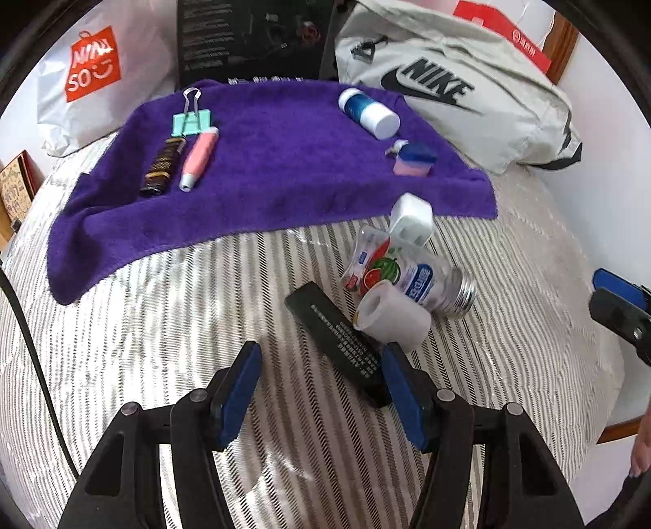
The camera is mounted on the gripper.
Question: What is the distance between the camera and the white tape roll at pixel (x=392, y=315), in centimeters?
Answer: about 11.2 centimeters

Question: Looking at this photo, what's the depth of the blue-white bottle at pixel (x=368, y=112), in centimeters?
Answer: about 21.7 centimeters

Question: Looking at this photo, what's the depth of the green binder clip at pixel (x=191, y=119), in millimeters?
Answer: about 190 millimeters

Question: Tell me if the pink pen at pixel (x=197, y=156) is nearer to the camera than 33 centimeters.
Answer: yes

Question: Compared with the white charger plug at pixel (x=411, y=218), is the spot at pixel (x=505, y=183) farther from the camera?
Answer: yes

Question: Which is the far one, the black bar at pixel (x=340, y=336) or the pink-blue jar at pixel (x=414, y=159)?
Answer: the pink-blue jar

